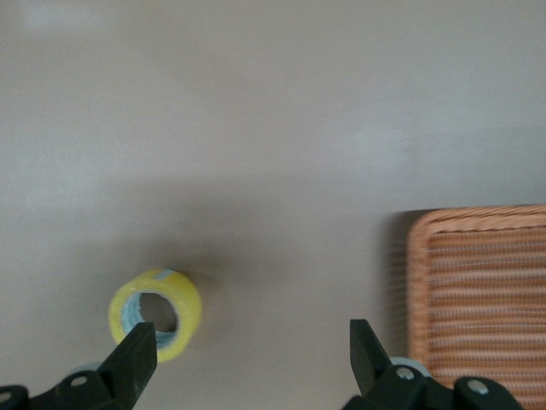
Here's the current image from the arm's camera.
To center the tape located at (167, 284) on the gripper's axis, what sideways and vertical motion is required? left: 0.116 meters and down: 0.060 meters
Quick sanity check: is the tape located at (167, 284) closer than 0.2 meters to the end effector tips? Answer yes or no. no
